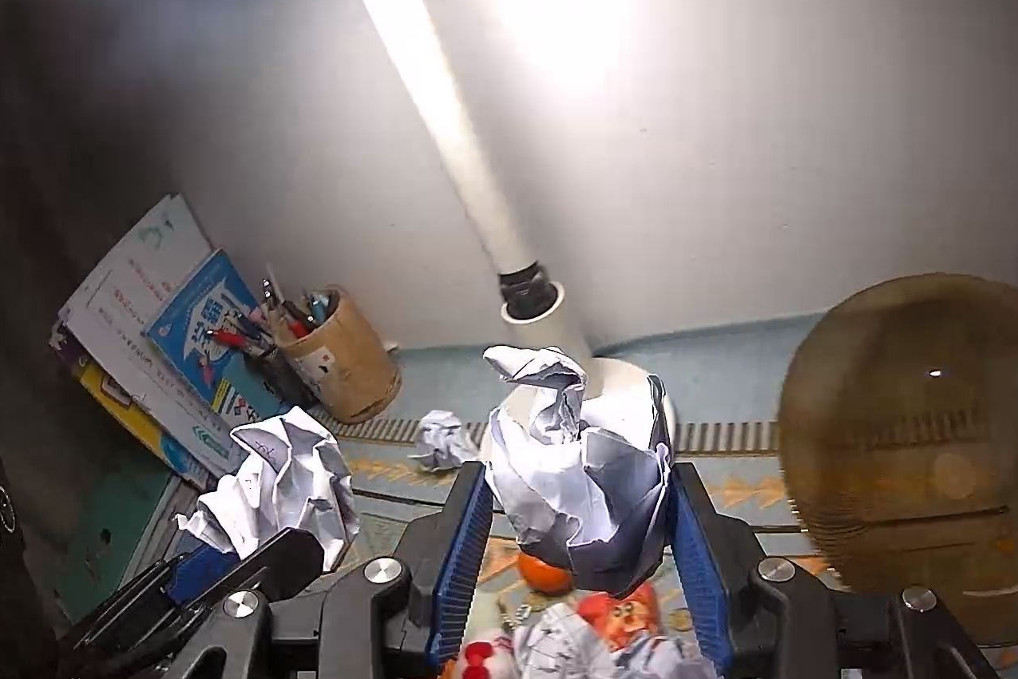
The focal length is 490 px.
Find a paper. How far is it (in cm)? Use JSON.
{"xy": [577, 481], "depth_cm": 10.4}
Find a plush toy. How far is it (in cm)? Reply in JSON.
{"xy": [617, 617], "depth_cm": 26.6}
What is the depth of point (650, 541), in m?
0.105
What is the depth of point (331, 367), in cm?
44.2
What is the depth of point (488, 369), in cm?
48.6
